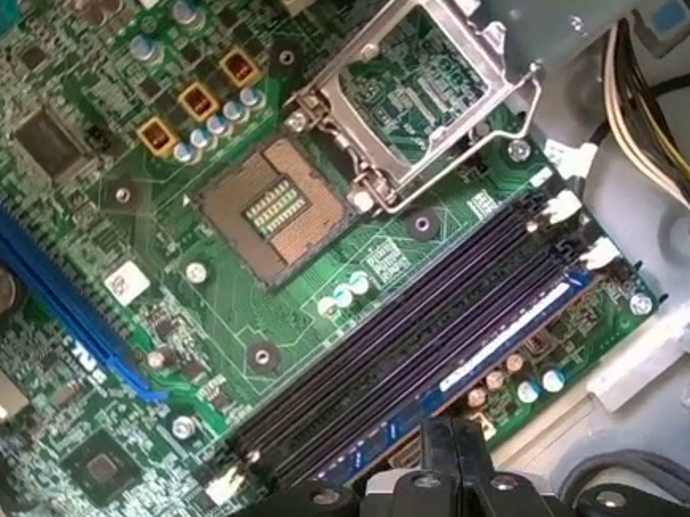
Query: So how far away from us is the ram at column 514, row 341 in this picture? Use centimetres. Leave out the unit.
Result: 19.5
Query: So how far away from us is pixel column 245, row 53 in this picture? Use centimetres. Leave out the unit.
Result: 21.6
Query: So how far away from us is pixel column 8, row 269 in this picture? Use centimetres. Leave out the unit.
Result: 22.9
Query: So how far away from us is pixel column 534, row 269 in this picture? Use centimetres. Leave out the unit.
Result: 21.8
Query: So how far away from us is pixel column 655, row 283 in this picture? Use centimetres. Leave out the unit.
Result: 23.0
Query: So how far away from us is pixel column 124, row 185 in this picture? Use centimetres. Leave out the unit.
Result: 22.9
